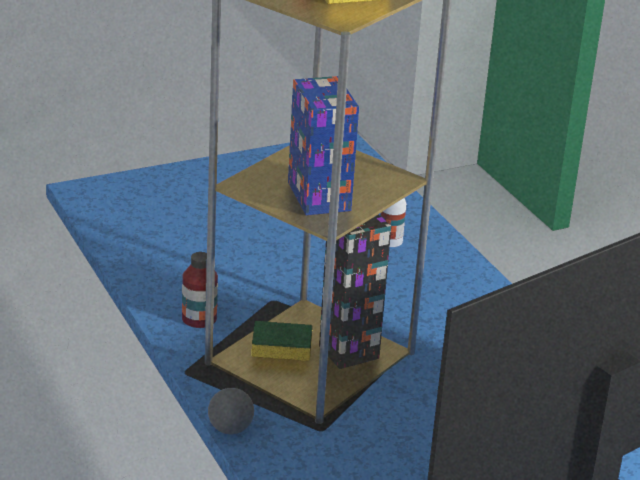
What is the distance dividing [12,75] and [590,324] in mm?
3605

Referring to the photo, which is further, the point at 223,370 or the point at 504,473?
the point at 223,370

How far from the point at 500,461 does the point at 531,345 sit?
6.60 inches

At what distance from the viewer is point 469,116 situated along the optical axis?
15.605 feet

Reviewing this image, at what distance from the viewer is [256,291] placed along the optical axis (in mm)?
2607

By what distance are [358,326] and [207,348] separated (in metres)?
0.23

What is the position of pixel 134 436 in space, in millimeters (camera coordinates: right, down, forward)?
(-427, 452, 3635)

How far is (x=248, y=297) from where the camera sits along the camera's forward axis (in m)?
2.59

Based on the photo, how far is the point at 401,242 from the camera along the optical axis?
276.0cm

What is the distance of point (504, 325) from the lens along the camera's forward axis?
1830mm

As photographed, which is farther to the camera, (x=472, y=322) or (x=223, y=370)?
(x=223, y=370)

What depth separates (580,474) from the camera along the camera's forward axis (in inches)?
81.79

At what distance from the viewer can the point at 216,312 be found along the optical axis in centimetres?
251.8

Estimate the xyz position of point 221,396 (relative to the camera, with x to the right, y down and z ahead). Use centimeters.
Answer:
(-14.1, 22.3, 225.2)

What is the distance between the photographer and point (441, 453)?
6.127 ft

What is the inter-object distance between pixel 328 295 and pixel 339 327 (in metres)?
0.20

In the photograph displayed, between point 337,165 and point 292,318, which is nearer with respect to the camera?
point 337,165
